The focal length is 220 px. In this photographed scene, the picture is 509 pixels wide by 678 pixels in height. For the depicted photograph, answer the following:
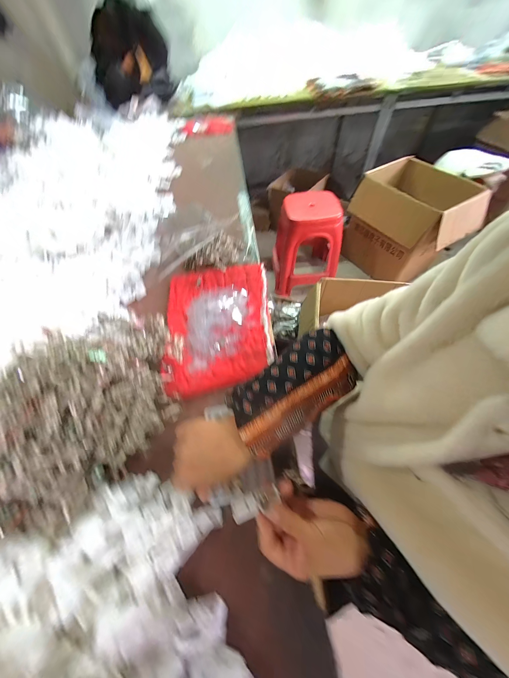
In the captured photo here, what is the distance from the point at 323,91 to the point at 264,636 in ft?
6.402

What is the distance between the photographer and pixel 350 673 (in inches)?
27.59

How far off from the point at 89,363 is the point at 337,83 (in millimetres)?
1896

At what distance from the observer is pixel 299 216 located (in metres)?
1.082

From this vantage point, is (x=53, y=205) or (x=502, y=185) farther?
(x=502, y=185)

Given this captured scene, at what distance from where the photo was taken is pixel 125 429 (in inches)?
12.18

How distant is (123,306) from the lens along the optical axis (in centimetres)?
50.7

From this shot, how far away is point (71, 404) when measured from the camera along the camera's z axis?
0.289m

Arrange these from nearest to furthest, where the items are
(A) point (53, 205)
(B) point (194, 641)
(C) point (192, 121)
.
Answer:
(B) point (194, 641) → (A) point (53, 205) → (C) point (192, 121)

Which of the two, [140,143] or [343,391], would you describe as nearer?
[343,391]

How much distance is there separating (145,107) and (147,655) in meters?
1.758

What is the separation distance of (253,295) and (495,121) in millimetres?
2276

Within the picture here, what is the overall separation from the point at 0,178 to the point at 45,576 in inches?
45.04

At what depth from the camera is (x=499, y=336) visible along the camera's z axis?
5.54 inches

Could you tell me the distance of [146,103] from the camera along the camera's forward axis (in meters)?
1.083

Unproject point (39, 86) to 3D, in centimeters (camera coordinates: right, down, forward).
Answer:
(-121.1, -142.1, 123.7)

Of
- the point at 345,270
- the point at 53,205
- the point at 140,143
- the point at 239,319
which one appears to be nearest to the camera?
the point at 239,319

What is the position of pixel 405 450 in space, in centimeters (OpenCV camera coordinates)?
(13.8, 10.2, 20.1)

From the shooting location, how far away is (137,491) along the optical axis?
307mm

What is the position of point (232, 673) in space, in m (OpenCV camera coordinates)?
(-0.022, 0.333, 0.219)

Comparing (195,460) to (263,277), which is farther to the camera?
(263,277)

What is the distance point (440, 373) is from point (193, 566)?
0.353 meters

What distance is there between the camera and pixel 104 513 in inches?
10.86
